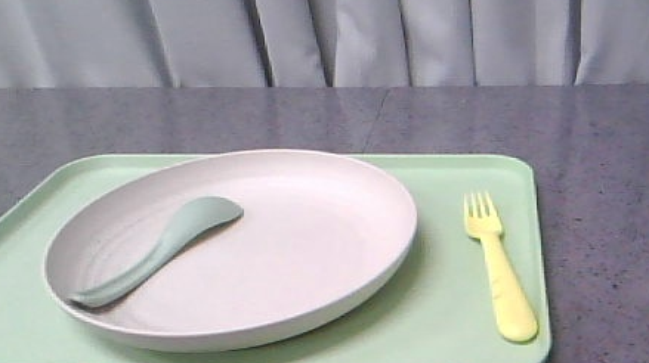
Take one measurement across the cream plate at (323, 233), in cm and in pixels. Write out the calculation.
Physical size ≈ 21.7 cm
Edges: (46, 282), (416, 220)
Size in pixels = √((416 - 46)² + (282 - 220)²) = 375 px
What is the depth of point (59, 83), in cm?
79.8
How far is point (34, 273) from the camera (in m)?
0.47
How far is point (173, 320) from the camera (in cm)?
42.0
